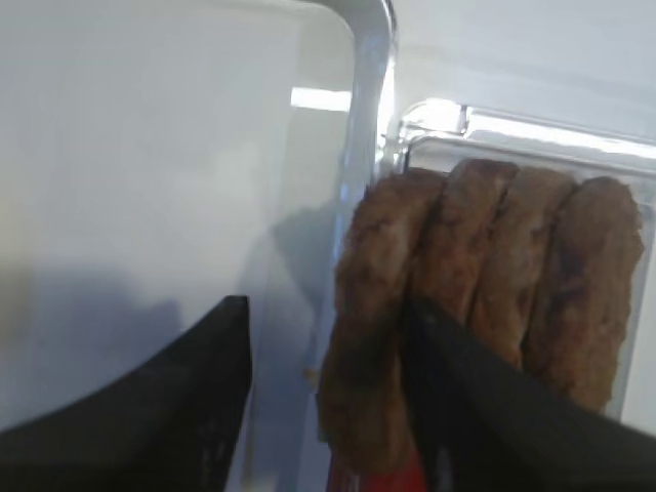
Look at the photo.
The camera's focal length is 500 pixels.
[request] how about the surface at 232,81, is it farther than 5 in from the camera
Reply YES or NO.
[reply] YES.
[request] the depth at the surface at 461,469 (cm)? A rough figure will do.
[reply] 8 cm.
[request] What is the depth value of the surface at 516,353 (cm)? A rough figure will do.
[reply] 14 cm.
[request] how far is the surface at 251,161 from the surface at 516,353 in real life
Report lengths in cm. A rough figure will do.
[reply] 12 cm.
